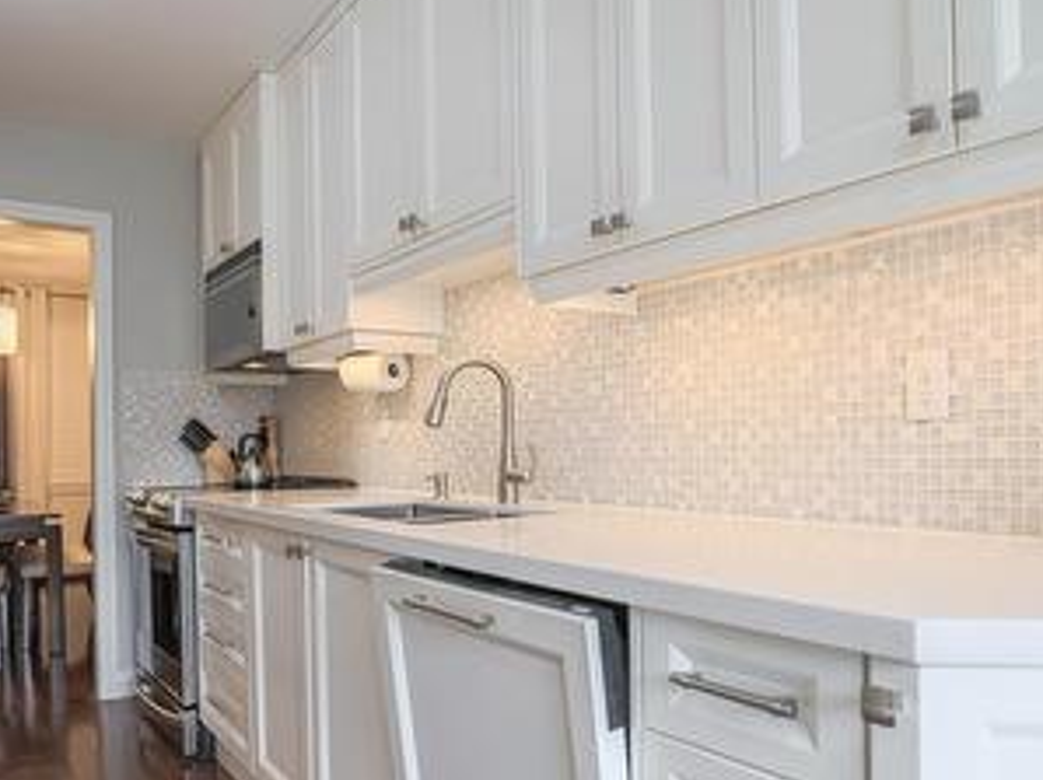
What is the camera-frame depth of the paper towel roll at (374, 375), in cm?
285.4
